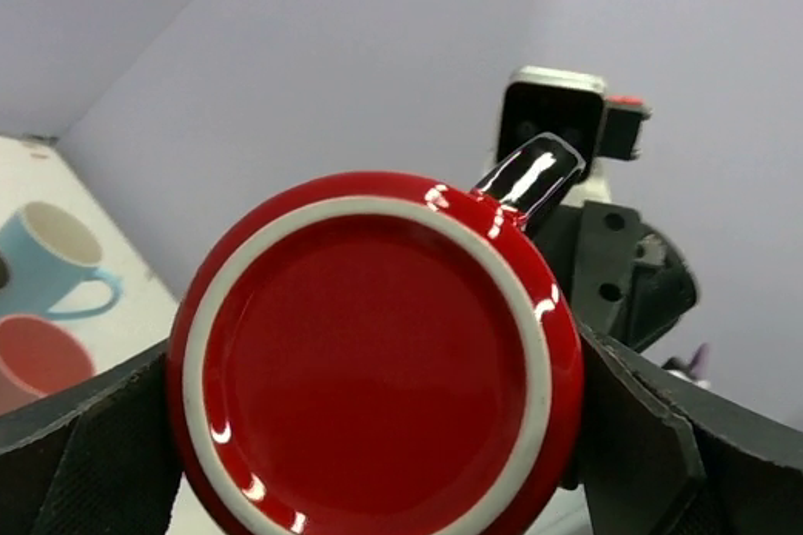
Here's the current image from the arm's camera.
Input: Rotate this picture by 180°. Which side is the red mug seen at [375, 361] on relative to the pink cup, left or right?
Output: Left.
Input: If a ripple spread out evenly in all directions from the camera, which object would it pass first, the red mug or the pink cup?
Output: The red mug.
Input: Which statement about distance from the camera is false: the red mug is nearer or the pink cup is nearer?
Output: The pink cup is nearer.
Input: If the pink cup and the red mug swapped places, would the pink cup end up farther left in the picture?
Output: No.
